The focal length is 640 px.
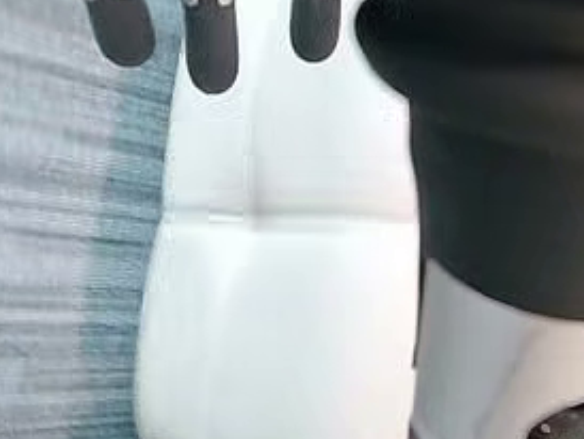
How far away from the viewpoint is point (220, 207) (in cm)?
55.5

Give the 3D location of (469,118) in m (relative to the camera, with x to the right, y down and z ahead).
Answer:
(0.016, -0.009, 0.059)

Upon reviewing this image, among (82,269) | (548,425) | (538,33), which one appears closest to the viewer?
(538,33)

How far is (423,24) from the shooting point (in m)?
0.058

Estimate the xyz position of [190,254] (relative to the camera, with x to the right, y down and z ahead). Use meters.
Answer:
(-0.094, 0.031, 0.599)

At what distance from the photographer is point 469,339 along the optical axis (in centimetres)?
7.1

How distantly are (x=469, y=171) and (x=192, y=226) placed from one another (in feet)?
1.811

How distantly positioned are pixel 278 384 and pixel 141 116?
35.6cm

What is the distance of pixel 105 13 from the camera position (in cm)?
15.3

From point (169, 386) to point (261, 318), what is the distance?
0.533 ft

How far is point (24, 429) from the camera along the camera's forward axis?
62.0 cm

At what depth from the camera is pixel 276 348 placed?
1.540 ft

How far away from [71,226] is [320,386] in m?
0.337

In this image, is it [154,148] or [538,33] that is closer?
[538,33]

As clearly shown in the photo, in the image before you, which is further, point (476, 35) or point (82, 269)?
point (82, 269)

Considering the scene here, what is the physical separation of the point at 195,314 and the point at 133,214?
166 millimetres

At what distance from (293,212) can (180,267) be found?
0.185 m

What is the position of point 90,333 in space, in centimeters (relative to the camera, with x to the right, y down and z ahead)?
(-20.4, 11.4, 65.8)

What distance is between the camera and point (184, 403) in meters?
0.569

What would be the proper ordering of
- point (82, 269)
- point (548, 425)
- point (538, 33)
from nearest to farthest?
point (538, 33) < point (548, 425) < point (82, 269)

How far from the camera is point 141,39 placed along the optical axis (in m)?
0.163

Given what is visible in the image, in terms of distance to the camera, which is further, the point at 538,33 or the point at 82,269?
the point at 82,269

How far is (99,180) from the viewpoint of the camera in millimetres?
662
